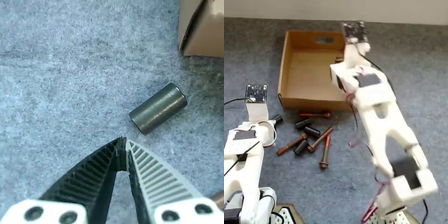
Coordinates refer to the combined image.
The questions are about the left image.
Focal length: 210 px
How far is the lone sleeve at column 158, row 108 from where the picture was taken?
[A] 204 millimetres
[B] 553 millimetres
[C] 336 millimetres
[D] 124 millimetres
[D] 124 millimetres
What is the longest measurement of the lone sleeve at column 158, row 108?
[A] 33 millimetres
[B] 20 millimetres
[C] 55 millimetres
[A] 33 millimetres
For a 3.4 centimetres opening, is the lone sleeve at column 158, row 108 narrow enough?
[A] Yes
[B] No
[A] Yes
